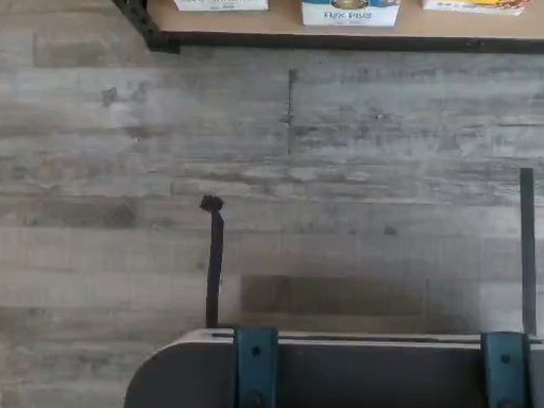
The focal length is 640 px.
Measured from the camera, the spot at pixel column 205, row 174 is 98.0 centimetres away.
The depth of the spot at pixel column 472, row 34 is 88.2 centimetres.
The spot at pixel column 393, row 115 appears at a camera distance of 95.7 centimetres.
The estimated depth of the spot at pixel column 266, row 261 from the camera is 96.4 centimetres.
